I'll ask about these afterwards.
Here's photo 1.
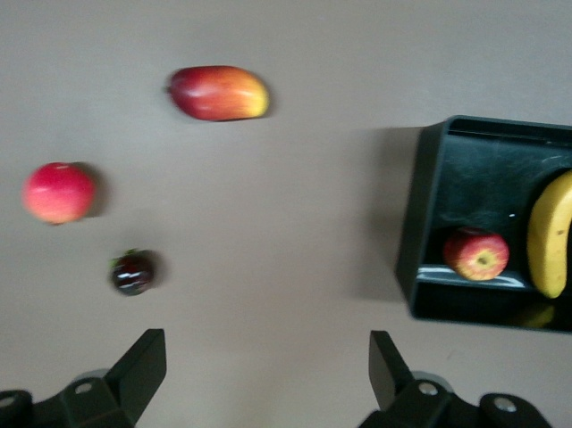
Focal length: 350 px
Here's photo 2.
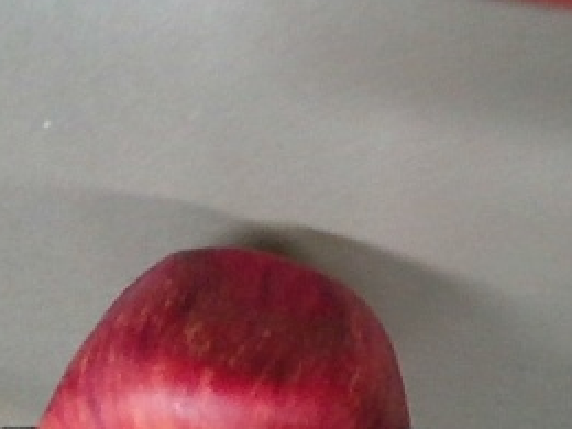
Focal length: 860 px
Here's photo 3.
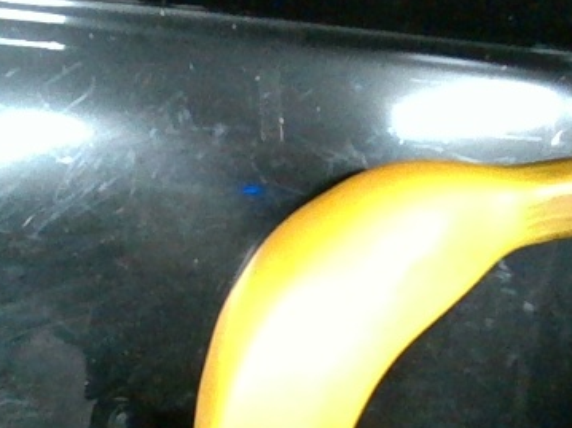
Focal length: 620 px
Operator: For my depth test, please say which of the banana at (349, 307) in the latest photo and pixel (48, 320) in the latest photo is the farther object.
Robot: pixel (48, 320) in the latest photo
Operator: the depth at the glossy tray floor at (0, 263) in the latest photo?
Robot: approximately 15.9 cm
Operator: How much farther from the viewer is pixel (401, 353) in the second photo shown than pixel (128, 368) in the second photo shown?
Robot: approximately 6.5 cm
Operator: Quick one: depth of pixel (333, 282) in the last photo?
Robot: approximately 11.8 cm
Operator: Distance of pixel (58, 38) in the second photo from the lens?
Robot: approximately 19.3 cm
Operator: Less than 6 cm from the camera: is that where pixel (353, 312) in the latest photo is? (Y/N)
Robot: N
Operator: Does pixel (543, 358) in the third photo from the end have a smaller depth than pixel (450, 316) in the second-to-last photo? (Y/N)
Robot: N
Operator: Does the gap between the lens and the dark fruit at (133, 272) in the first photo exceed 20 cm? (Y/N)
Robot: Y
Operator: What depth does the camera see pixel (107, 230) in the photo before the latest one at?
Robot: approximately 20.5 cm
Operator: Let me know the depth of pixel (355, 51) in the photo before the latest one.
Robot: approximately 18.3 cm
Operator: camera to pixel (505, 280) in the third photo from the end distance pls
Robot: approximately 51.7 cm
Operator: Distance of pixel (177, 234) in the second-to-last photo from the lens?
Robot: approximately 20.3 cm
